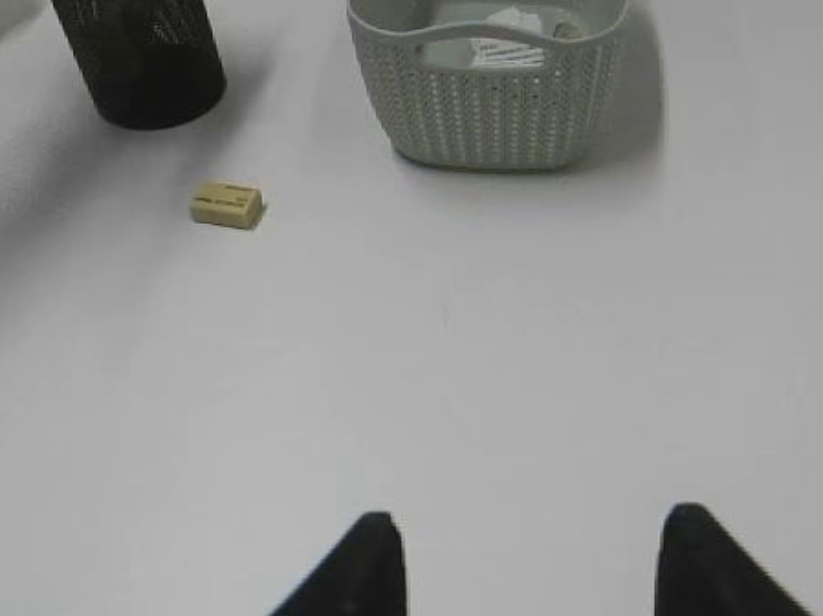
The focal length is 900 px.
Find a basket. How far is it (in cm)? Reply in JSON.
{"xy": [470, 90], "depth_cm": 47.0}
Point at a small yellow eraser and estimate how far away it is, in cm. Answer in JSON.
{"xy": [220, 204], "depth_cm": 48.4}
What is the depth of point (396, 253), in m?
0.481
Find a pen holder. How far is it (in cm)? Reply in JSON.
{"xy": [140, 39], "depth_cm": 50.4}
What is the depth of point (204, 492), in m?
0.391
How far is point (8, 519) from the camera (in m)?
0.380
